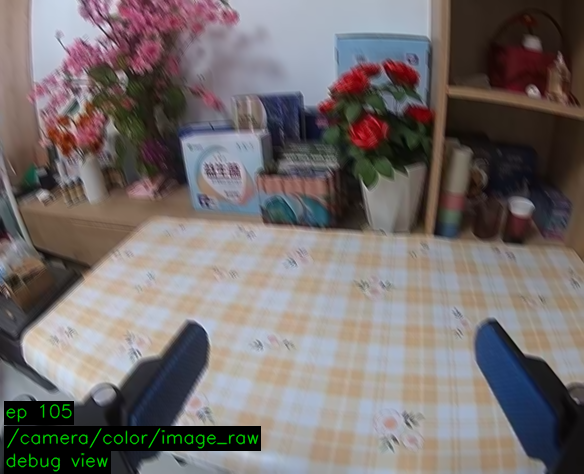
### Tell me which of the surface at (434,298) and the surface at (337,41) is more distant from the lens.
The surface at (337,41)

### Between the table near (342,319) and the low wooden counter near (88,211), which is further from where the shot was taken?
The low wooden counter

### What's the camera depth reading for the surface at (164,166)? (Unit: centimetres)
121.4 centimetres

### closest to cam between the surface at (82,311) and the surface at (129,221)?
The surface at (82,311)

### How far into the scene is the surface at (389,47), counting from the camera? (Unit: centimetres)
80.5 centimetres

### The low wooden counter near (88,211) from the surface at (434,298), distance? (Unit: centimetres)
129.4 centimetres

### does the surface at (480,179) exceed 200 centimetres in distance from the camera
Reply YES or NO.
NO

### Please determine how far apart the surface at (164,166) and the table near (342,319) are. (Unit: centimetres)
97.6 centimetres

